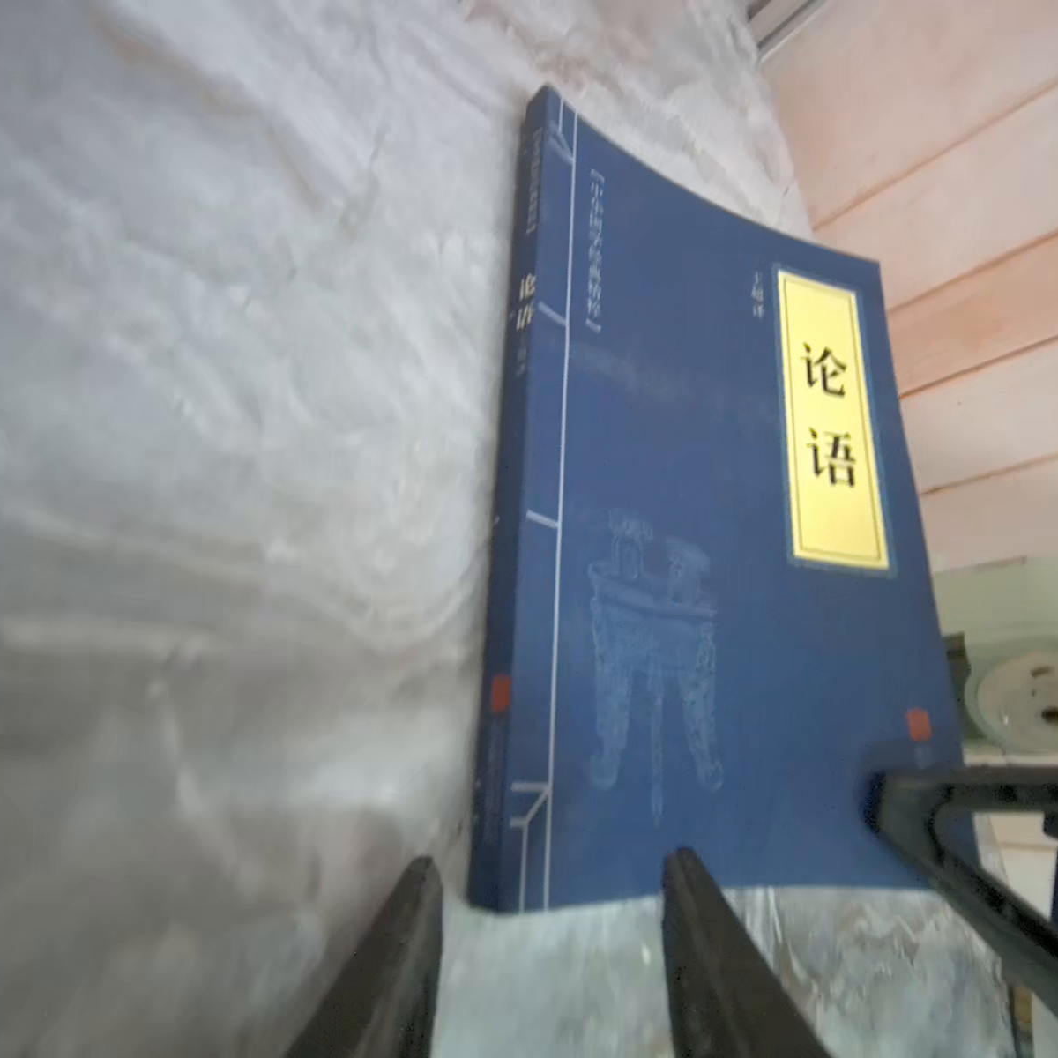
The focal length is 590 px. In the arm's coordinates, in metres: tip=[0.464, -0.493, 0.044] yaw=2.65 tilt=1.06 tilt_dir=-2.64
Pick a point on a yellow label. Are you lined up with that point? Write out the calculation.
Yellow label: at (836, 509)
Where the gripper would land if lowered straight down: (510, 869)
Gap right in the image ≈ 0.101 m
Gap up in the image ≈ 0.084 m
Image right, in the arm's axes = (cos(yaw), sin(yaw)) = (cos(2.65), sin(2.65)) = (-0.882, 0.472)
Image up, in the arm's axes = (-sin(yaw), cos(yaw)) = (-0.472, -0.882)
Move = gap right · image right + gap up · image up = 0.101 · (-0.882, 0.472) + 0.084 · (-0.472, -0.882) = (-0.129, -0.026) m
New position = tip + move = (0.464, -0.493) + (-0.129, -0.026) = (0.335, -0.519) m
Length of the move = √((-0.129)² + (-0.026)²) = 0.132 m
Lined up (within 0.02 m)? 0.132 ≥ 0.02, so no
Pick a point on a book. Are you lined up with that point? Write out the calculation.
Book: at (718, 651)
Where the gripper would land if lowered straight down: (510, 869)
Gap right in the image ≈ 0.053 m
Gap up in the image ≈ 0.039 m
Image right, in the arm's axes = (cos(yaw), sin(yaw)) = (cos(2.65), sin(2.65)) = (-0.882, 0.472)
Image up, in the arm's axes = (-sin(yaw), cos(yaw)) = (-0.472, -0.882)
Move = gap right · image right + gap up · image up = 0.053 · (-0.882, 0.472) + 0.039 · (-0.472, -0.882) = (-0.065, -0.009) m
New position = tip + move = (0.464, -0.493) + (-0.065, -0.009) = (0.399, -0.502) m
Length of the move = √((-0.065)² + (-0.009)²) = 0.066 m
Lined up (within 0.02 m)? 0.066 ≥ 0.02, so no
